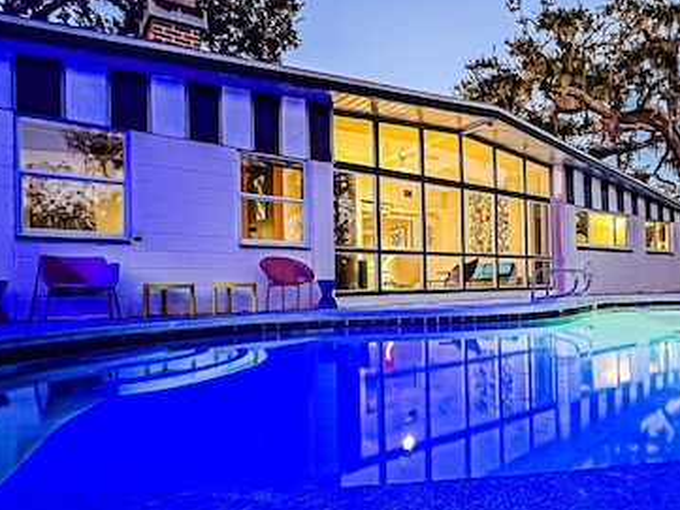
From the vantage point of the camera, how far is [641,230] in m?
14.3

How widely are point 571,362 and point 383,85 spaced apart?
5580 millimetres

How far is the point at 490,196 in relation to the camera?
10.9 metres

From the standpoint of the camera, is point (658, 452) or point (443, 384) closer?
point (658, 452)

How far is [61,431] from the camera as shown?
9.49 feet

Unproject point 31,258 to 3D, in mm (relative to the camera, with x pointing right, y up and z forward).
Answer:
(-3450, -69, 7149)

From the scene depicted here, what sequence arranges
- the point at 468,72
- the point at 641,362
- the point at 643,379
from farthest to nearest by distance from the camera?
the point at 468,72 → the point at 641,362 → the point at 643,379

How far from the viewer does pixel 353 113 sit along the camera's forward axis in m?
9.38

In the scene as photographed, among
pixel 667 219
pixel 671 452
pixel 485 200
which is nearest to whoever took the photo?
pixel 671 452

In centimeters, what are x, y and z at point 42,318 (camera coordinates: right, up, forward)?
(-333, -76, 710)

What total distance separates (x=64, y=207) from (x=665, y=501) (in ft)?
26.8

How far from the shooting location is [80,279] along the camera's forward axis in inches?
280

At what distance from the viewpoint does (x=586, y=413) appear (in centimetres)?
272

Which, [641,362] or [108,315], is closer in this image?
[641,362]

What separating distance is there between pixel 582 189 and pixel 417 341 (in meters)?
8.87

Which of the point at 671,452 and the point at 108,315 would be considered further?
the point at 108,315

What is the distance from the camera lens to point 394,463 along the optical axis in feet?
6.99

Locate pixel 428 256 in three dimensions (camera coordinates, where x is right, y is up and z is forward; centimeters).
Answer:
(182, -5, 1091)

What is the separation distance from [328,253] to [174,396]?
543 cm

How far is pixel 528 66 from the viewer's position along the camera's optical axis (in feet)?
52.4

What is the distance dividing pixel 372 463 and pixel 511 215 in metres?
10.1

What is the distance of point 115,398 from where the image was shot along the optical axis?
3.61 metres

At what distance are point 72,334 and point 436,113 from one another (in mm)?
6413
